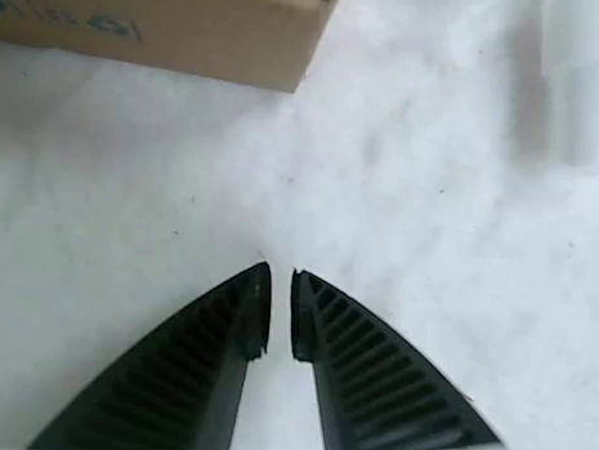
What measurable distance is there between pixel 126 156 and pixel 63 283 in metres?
0.034

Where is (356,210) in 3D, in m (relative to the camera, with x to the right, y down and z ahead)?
(0.014, -0.004, 0.146)

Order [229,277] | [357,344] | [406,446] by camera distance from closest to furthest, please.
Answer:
[406,446] < [357,344] < [229,277]

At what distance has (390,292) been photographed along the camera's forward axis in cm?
14.7

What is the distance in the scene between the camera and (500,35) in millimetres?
151

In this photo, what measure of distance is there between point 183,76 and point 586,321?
12.1 centimetres

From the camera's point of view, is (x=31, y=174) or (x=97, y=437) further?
(x=31, y=174)

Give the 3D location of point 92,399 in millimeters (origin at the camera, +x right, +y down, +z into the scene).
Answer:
(-33, 28, 95)

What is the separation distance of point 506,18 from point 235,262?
95 mm

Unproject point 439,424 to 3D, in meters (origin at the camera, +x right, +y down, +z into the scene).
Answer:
(0.021, 0.030, 0.088)

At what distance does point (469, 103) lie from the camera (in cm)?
15.0

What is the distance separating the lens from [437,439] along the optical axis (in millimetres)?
86

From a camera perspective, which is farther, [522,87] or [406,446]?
[522,87]

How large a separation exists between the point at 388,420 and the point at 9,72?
118 millimetres

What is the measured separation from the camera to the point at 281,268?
144mm

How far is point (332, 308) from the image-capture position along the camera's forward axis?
0.119 m

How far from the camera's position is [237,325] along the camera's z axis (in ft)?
0.372

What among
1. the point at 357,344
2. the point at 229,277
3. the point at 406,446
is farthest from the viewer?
the point at 229,277

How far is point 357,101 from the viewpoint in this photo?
0.148m

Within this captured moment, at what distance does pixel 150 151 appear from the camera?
5.63 inches

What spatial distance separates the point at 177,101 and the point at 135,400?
0.077 meters

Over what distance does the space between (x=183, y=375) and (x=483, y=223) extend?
0.087 metres

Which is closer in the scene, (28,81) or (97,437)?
(97,437)
